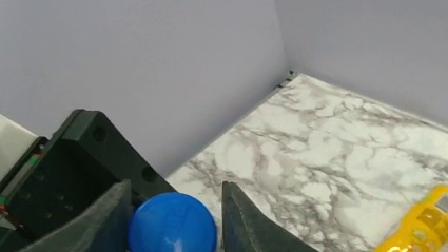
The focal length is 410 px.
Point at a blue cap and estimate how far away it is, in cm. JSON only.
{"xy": [173, 240], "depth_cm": 13.1}
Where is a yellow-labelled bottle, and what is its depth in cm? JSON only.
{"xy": [445, 210], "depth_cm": 58.9}
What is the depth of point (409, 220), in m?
0.601
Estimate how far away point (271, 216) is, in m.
0.752
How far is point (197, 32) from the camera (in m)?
0.838
